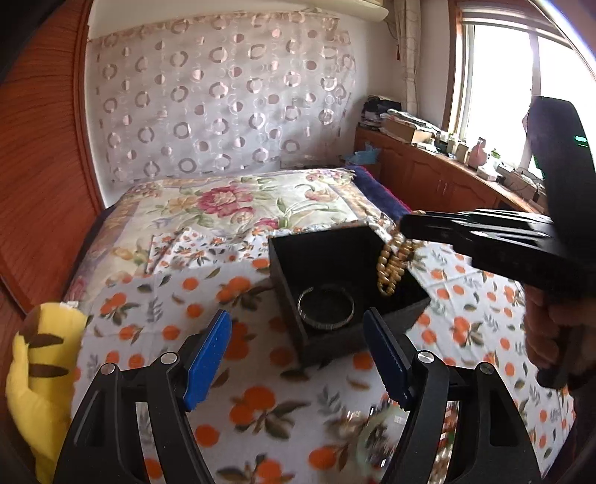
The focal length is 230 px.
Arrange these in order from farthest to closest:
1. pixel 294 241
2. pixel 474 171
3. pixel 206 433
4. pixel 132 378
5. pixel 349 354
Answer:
pixel 474 171
pixel 294 241
pixel 349 354
pixel 206 433
pixel 132 378

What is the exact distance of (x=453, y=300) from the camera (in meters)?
0.253

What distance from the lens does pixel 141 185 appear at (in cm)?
105.2

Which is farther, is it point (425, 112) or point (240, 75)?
point (425, 112)

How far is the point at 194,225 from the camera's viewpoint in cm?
83.7

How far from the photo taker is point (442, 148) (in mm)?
1407

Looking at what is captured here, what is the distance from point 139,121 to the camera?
1.307m

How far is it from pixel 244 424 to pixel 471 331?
272mm

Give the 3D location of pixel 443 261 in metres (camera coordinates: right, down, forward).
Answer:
(0.236, 0.013, 0.316)

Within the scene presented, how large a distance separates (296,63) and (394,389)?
6.980 feet

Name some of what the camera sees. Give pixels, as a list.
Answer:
- black box (291, 276)

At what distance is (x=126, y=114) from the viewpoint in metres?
1.208

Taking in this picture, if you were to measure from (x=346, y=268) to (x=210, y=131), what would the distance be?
1.849 meters

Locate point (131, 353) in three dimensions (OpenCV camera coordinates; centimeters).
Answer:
(-17.5, 10.5, 17.7)

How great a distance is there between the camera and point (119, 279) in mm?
521

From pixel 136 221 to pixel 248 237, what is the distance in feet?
1.711

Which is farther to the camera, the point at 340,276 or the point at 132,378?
the point at 340,276

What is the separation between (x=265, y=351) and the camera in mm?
202
